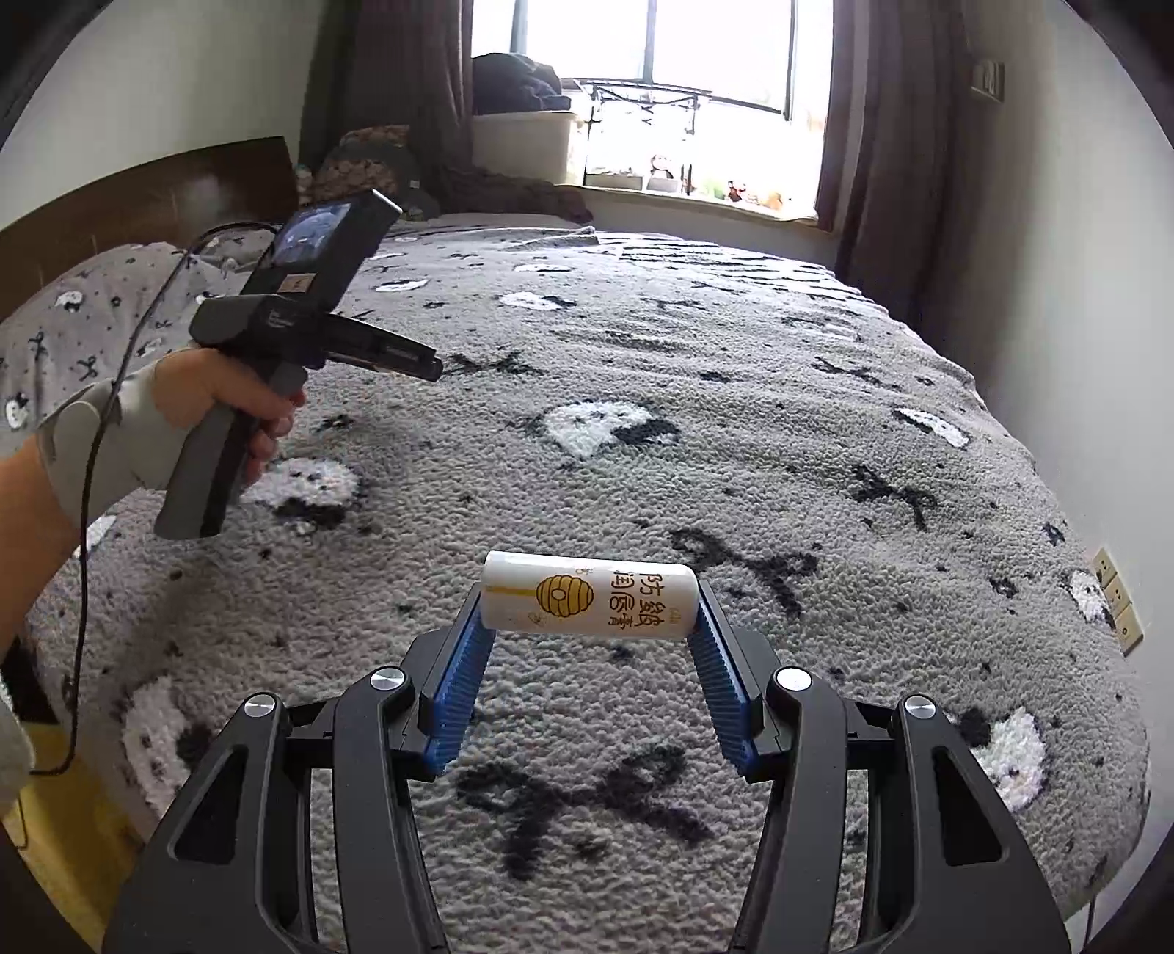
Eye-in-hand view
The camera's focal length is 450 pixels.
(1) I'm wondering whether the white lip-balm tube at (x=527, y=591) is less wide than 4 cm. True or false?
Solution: true
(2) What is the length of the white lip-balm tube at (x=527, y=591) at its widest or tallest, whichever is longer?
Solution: about 5.2 cm
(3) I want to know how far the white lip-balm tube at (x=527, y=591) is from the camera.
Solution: about 10.4 cm
